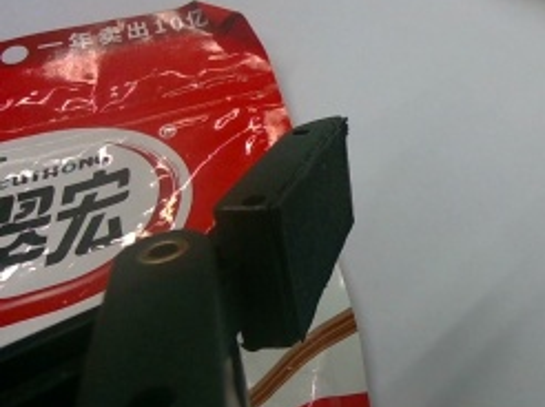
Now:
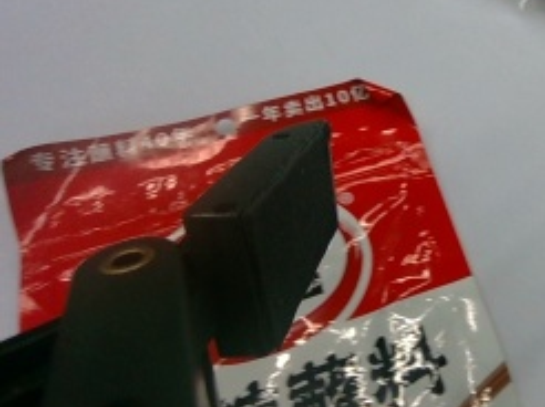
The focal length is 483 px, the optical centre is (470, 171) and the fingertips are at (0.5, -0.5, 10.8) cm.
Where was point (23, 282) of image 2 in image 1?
out of view
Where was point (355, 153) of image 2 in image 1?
[186, 86]
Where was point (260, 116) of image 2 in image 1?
[65, 43]
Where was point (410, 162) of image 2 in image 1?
[256, 95]
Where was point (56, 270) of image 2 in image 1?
out of view
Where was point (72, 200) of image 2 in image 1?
out of view
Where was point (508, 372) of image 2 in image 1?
[354, 320]
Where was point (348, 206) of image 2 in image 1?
[169, 141]
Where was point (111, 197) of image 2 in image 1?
out of view
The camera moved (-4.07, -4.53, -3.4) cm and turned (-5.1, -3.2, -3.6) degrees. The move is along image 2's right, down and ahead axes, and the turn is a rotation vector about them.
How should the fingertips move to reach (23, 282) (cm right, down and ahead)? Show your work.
Match in image 1: out of view, so can't triangulate
Estimated depth ≈ 17.2 cm
Right of the camera ≈ -16.1 cm
Down from the camera ≈ 4.0 cm
Offset = (right, down, depth) − fingertips = (-16.1, 4.0, 17.2) − (0.5, -0.5, 10.8) = (-16.6, 4.5, 6.4) cm
Between the fingers? no
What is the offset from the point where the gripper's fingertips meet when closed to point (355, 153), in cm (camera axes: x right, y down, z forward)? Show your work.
Match in image 1: (186, 86)
Lens distortion: small
Without the rotation = (186, 86) rotated by (5.1, 3.2, 3.6) degrees = (223, 27)
Disparity in x = 223 − 355 = -132 px
Pixels from centre = 223 − 470 = -247 px
Depth = (focal length × move right − pixels from centre × move ahead) ÷ disparity = (483 × (-4.07) − (-247) × (-3.4)) ÷ (-132) = (-1965.81 − 839.8) ÷ (-132) = -2805.61 ÷ (-132) = 21.3 cm
Right of the camera = (x − centre x) × depth ÷ focal length = (355 − 470) × 21.3 ÷ 483 = -5.1 cm
Down from the camera = (y − centre y) × depth ÷ focal length = (153 − 171) × 21.3 ÷ 483 = -0.8 cm
Offset = (right, down, depth) − fingertips = (-5.1, -0.8, 21.3) − (0.5, -0.5, 10.8) = (-5.6, -0.3, 10.5) cm
Between the fingers? no
